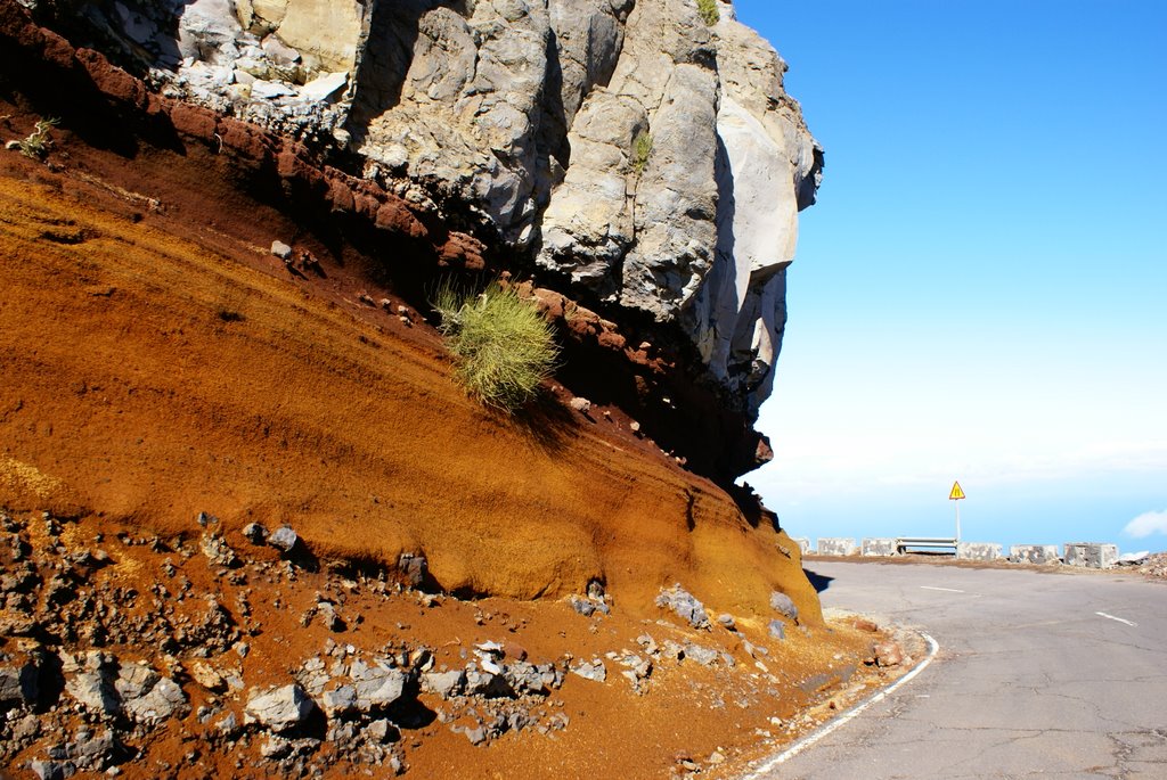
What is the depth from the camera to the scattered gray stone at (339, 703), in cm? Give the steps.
Edge pixels: (321, 706), (357, 696)
Real span across the view: about 26.6 cm
Apparent span = sqrt((357 - 321)^2 + (706 - 696)^2) = 37 px
Focal length: about 750 px
Depth = focal length * real span / apparent span = 750 * 26.6 / 37 = 539.2 cm
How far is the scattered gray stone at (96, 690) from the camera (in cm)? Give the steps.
Edge pixels: (76, 673), (116, 714)
Real span across the view: about 33.5 cm
Apparent span = sqrt((116 - 76)^2 + (714 - 673)^2) = 57 px
Depth = focal length * real span / apparent span = 750 * 33.5 / 57 = 440.8 cm
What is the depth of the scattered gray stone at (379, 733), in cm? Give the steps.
Edge pixels: (364, 732), (398, 732)
Real span across the view: about 24.9 cm
Apparent span = 398 - 364 = 34 px
Depth = focal length * real span / apparent span = 750 * 24.9 / 34 = 549.3 cm
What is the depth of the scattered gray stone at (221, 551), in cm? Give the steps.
Edge pixels: (201, 551), (235, 551)
Real span across the view: about 26.0 cm
Apparent span = 235 - 201 = 34 px
Depth = focal length * real span / apparent span = 750 * 26.0 / 34 = 573.5 cm
